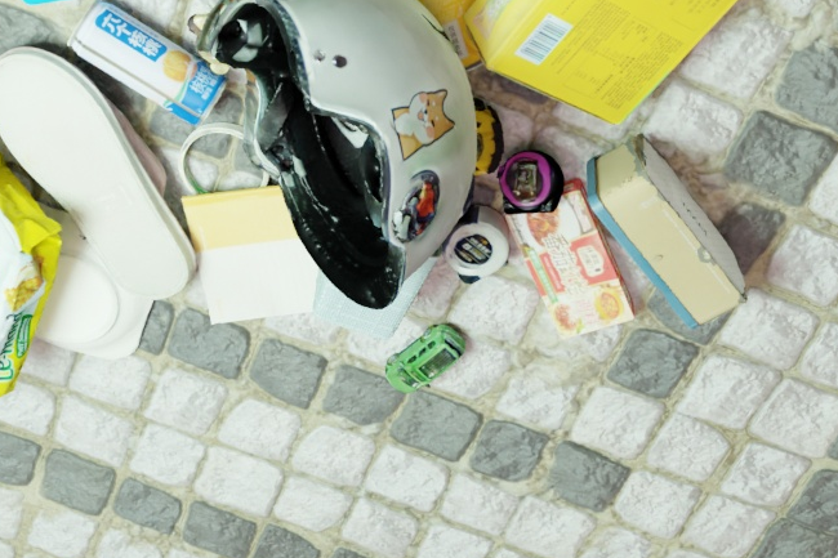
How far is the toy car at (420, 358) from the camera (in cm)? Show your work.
Edges: (391, 385), (460, 330)
Real size: about 8.8 cm
Size in the image = sqrt((460 - 391)^2 + (385 - 330)^2) = 88 px
Focal length: about 1180 px
Depth = focal length * real size / size in the image = 1180 * 8.8 / 88 = 118.0 cm
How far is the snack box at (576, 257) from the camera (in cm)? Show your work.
Edges: (566, 182), (624, 322)
Real size: about 14.2 cm
Size in the image = sqrt((624 - 566)^2 + (322 - 182)^2) = 152 px
Depth = focal length * real size / size in the image = 1180 * 14.2 / 152 = 110.2 cm
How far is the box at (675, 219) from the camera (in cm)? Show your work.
Edges: (604, 153), (725, 313)
Real size: about 17.8 cm
Size in the image = sqrt((725 - 604)^2 + (313 - 153)^2) = 201 px
Depth = focal length * real size / size in the image = 1180 * 17.8 / 201 = 104.5 cm
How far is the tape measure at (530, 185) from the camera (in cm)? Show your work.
Edges: (497, 178), (564, 178)
Real size: about 6.0 cm
Size in the image = 564 - 497 = 67 px
Depth = focal length * real size / size in the image = 1180 * 6.0 / 67 = 105.7 cm
